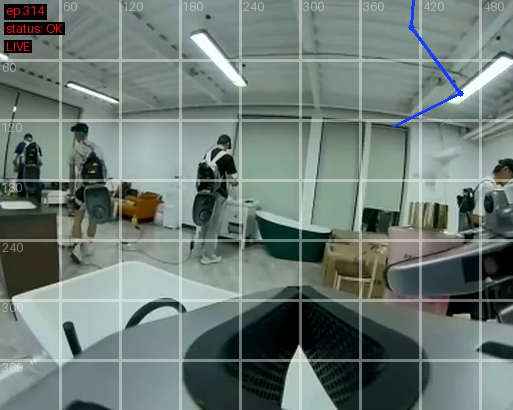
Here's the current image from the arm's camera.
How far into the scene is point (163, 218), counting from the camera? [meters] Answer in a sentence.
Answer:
The camera is 4.31 m from point (163, 218).
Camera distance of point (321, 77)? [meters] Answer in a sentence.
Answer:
The camera is 2.67 m from point (321, 77).
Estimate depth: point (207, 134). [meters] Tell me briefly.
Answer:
About 4.18 m from the camera.
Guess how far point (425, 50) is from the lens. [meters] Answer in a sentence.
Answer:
The depth is 1.39 m.
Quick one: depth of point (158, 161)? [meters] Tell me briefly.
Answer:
4.63 m, roughly.
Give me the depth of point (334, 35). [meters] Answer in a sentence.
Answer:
It's 1.70 m away.
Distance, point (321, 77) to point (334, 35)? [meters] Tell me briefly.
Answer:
Around 0.98 m.
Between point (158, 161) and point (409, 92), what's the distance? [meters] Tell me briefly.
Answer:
Roughly 5.36 m.
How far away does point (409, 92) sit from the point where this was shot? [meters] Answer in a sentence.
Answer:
I'd say 2.35 m.
